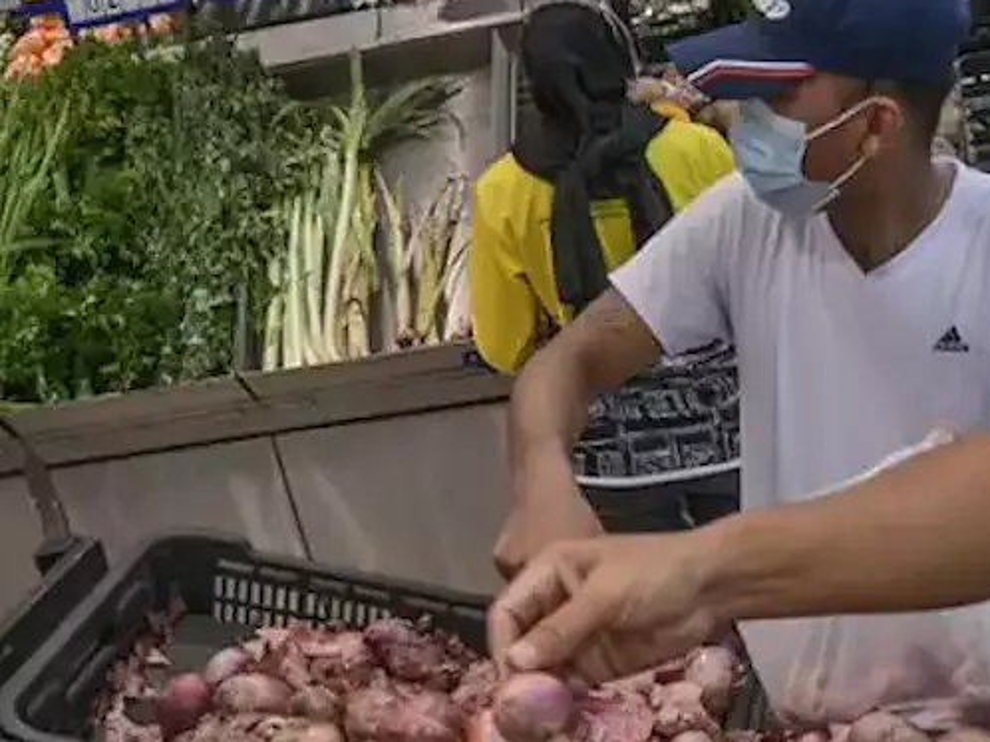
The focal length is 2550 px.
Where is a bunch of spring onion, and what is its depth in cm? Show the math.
Location: (358, 239)
Edge pixels: (325, 363), (398, 86)
Apparent size = sqrt((398 - 325)**2 + (363 - 86)**2) = 286 px
Real size ~ 30.9 cm
Depth = focal length * real size / apparent size = 2550 * 30.9 / 286 = 275.5 cm
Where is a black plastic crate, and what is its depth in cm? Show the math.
Location: (211, 625)
Edge pixels: (12, 677), (746, 677)
Apparent size = 746 - 12 = 734 px
Real size ~ 50.6 cm
Depth = focal length * real size / apparent size = 2550 * 50.6 / 734 = 175.8 cm
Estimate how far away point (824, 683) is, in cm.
162.0
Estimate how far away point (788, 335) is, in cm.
189.3
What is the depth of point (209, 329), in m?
2.633
